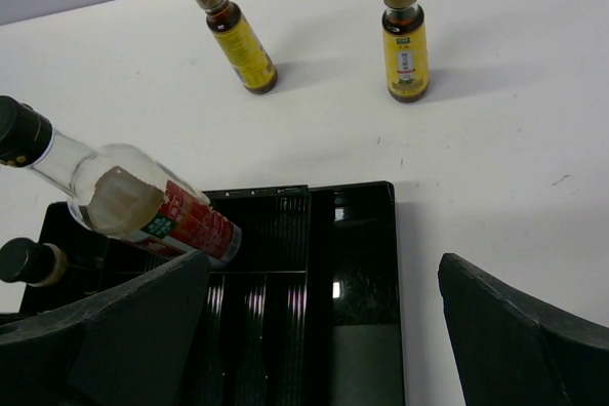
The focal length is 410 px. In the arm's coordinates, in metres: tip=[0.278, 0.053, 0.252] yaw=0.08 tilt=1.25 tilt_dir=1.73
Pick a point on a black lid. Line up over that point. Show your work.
Black lid: pixel (26, 131)
Where the gripper would land: (394, 323)
Error right in the picture ≈ -0.151 m
Error up in the picture ≈ 0.071 m
Picture right, in the arm's axes = (cos(yaw), sin(yaw)) = (cos(0.08), sin(0.08)) = (0.997, 0.080)
Picture up, in the arm's axes = (-sin(yaw), cos(yaw)) = (-0.080, 0.997)
Move = error right * picture right + error up * picture up = -0.151 * (0.997, 0.080) + 0.071 * (-0.080, 0.997) = (-0.156, 0.059) m
Target = tip + move = (0.278, 0.053) + (-0.156, 0.059) = (0.122, 0.112) m
Length of the move = sqrt((-0.156)^2 + 0.059^2) = 0.167 m
Lined up before moving (within 0.02 m)? 0.167 >= 0.02, so no
